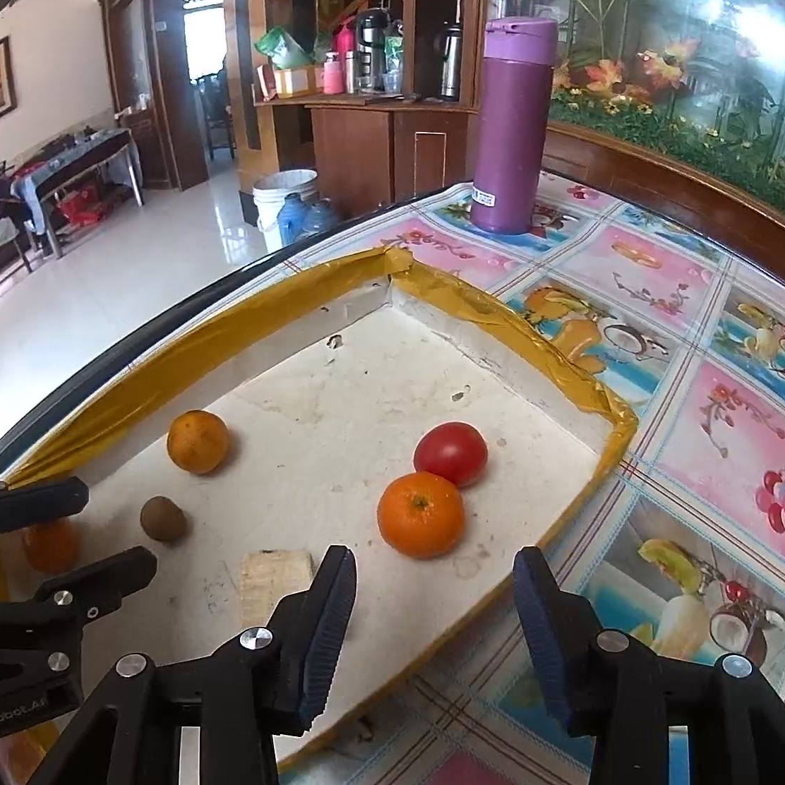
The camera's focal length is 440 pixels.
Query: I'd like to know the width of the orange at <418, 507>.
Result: Somewhere near 3 centimeters.
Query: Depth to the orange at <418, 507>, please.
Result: The orange at <418, 507> sits about 17 centimeters away.
